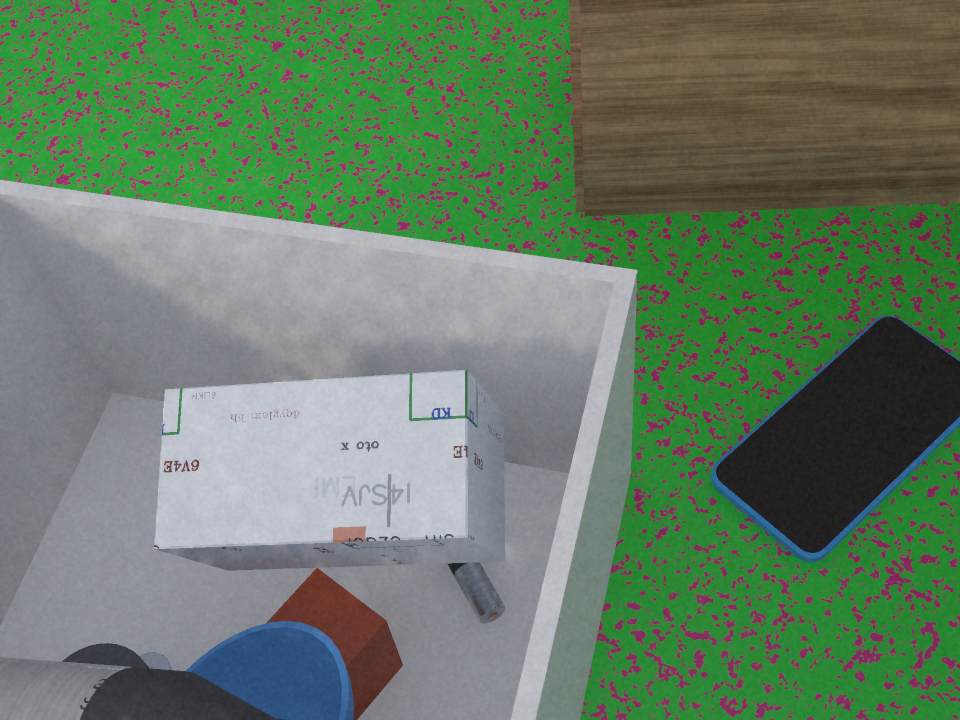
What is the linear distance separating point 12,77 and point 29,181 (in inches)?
4.10

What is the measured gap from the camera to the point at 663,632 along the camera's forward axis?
59.7 centimetres

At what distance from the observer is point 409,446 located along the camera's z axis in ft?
1.624

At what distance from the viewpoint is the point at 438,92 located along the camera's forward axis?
0.818 meters

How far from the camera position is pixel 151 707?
442 mm

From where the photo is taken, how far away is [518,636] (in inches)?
23.59

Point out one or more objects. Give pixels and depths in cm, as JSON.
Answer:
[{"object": "phone", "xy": [844, 438], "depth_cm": 63.9}]

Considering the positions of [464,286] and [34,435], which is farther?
[34,435]

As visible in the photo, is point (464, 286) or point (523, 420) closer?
point (464, 286)

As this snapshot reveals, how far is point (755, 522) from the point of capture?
62.3cm

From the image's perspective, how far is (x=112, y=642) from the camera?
0.615 m

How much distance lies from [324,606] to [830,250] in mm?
360

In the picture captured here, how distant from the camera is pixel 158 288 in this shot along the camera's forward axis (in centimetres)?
59.6

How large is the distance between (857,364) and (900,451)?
0.055 meters

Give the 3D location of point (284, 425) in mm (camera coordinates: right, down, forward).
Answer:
(-80, 27, 509)

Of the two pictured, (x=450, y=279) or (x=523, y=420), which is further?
(x=523, y=420)

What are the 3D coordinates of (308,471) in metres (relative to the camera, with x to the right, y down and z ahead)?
(-0.069, 0.045, 0.501)

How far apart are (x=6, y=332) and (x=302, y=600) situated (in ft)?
0.627
